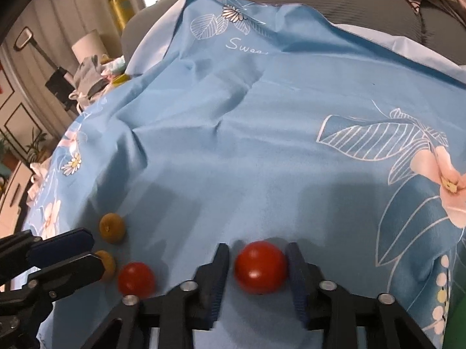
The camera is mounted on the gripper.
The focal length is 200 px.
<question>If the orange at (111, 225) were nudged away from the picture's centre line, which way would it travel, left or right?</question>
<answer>Left.</answer>
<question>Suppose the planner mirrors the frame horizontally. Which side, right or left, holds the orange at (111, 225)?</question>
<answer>Right.</answer>
